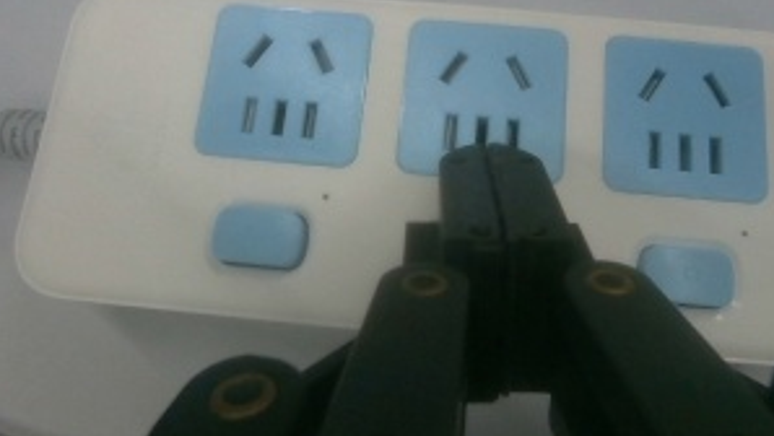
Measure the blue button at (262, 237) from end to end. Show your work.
True span ≈ 1.8 cm
Endpoints: (214, 237), (307, 237)
Apparent span = 307 - 214 = 93 px
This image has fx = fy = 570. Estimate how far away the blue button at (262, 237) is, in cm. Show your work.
Distance from the camera = focal length × true span / apparent span = 570 × 1.8 / 93 = 11.0 cm
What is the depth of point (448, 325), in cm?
6.3
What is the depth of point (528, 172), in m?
0.09
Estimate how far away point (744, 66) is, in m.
0.12
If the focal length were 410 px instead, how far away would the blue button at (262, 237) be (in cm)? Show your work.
Distance from the camera = focal length × true span / apparent span = 410 × 1.8 / 93 = 7.9 cm
